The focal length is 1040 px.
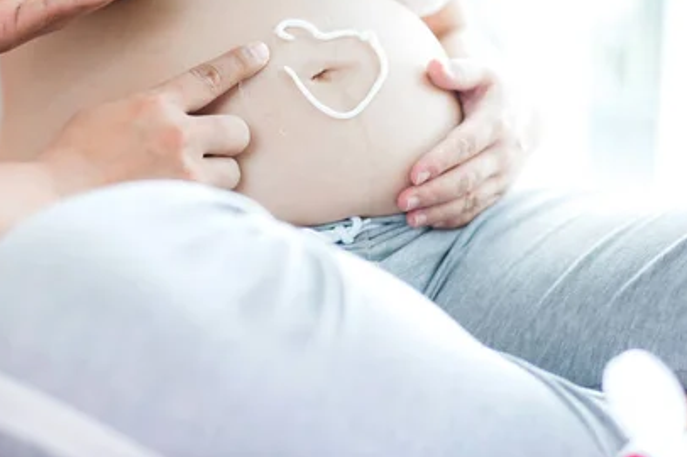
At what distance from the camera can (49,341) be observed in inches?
17.1

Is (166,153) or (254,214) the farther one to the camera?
(166,153)

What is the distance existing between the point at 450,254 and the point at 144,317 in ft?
1.61

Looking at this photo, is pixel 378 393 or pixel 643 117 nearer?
pixel 378 393

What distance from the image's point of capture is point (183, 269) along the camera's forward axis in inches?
18.1

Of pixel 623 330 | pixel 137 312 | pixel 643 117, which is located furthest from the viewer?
pixel 643 117

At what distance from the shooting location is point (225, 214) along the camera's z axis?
1.67ft

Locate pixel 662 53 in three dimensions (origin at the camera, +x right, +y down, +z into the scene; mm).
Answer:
(1829, -1005, 5982)

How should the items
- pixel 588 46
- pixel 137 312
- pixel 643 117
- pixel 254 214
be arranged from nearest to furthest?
1. pixel 137 312
2. pixel 254 214
3. pixel 588 46
4. pixel 643 117

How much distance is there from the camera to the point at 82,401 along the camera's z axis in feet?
1.43

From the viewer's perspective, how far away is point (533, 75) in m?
4.13

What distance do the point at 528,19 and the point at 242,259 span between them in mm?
3861

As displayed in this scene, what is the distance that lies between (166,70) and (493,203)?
316 millimetres

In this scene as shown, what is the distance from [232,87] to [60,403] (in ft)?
1.45

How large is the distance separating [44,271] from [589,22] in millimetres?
4722

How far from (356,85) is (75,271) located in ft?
1.53

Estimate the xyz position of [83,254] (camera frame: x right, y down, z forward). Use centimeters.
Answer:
(-11, 1, 45)

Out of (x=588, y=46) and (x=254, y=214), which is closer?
(x=254, y=214)

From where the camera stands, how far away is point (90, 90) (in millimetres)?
865

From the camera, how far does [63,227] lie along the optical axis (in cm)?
46

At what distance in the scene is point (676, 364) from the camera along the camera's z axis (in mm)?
697

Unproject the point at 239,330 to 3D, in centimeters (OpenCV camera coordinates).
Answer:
(-5, 4, 46)

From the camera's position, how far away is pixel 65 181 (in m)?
0.73
